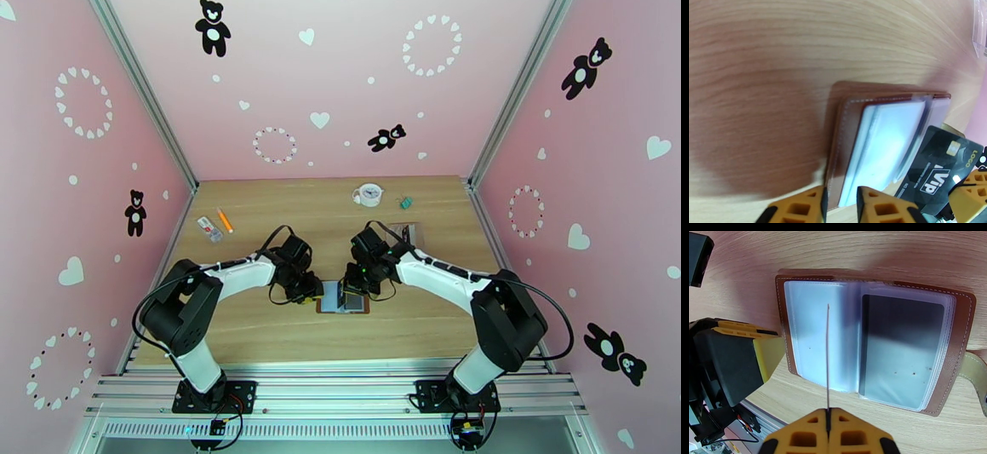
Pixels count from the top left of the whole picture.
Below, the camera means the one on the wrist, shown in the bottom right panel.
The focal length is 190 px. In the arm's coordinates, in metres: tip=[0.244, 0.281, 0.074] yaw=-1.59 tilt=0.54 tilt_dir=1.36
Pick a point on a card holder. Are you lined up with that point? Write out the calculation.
Card holder: pixel (963, 331)
Going straight down, the gripper lands at: (866, 365)
Offset right in the picture ≈ 0.065 m
Offset up in the picture ≈ 0.037 m
Picture right, in the arm's axes = (cos(yaw), sin(yaw)) = (cos(-1.59), sin(-1.59)) = (-0.019, -1.000)
Picture up, in the arm's axes = (-sin(yaw), cos(yaw)) = (1.000, -0.019)
Move = offset right × picture right + offset up × picture up = 0.065 × (-0.019, -1.000) + 0.037 × (1.000, -0.019) = (0.036, -0.066) m
Target = tip + move = (0.244, 0.281) + (0.036, -0.066) = (0.280, 0.215) m
Length of the move = √(0.036² + (-0.066)²) = 0.075 m
Lined up (within 0.02 m)? 0.075 ≥ 0.02, so no
